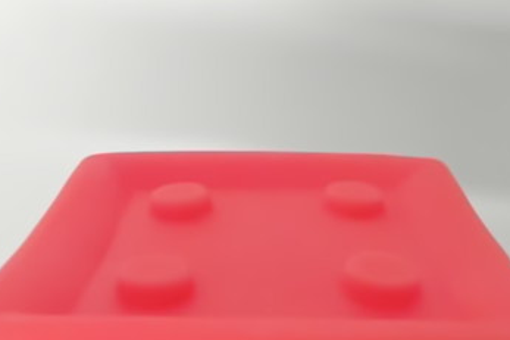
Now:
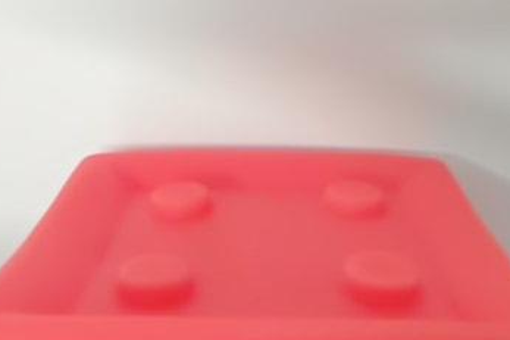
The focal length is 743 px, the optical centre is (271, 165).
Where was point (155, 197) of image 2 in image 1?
moved
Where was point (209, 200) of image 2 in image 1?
moved
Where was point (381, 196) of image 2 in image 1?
moved
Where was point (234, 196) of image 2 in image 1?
moved
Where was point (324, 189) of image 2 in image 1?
moved
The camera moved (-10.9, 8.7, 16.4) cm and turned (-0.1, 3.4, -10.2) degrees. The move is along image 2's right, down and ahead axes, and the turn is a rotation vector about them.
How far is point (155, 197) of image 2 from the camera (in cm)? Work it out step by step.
Match in image 1: it moved, so can't triangulate
Depth ≈ 9.2 cm
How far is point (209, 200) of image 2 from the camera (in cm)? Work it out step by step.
Match in image 1: it moved, so can't triangulate
Depth ≈ 9.3 cm
